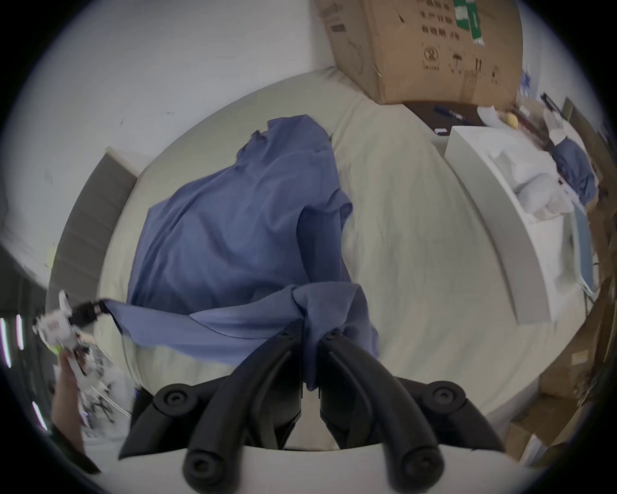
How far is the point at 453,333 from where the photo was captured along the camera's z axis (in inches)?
5.61

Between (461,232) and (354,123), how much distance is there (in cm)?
29.5

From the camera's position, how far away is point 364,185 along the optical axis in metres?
0.248

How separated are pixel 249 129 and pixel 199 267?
40.7 cm

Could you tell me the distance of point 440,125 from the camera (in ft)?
0.847

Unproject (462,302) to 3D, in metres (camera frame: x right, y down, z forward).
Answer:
(0.173, 0.062, 0.152)

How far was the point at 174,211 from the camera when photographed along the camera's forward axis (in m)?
0.370

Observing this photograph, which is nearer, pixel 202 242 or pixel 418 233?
pixel 418 233

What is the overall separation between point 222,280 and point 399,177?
0.985 ft

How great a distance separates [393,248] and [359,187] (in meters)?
0.102

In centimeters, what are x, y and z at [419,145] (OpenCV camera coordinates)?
(19.7, -18.0, 25.1)

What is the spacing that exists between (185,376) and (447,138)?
2.075 feet

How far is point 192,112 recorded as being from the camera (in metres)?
0.709

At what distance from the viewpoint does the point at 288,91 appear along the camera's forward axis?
52.1cm

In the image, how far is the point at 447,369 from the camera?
128mm

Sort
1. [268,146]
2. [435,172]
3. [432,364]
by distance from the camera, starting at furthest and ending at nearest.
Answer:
1. [268,146]
2. [435,172]
3. [432,364]

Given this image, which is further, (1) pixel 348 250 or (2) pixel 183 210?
(2) pixel 183 210

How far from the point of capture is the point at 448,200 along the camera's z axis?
20.1 cm

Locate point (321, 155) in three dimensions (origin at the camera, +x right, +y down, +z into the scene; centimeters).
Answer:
(2.3, -15.8, 28.7)

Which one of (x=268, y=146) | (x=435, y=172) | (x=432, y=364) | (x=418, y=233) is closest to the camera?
(x=432, y=364)

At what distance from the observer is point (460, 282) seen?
0.528 ft

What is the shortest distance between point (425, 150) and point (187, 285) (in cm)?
46.8

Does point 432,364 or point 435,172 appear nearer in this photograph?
point 432,364
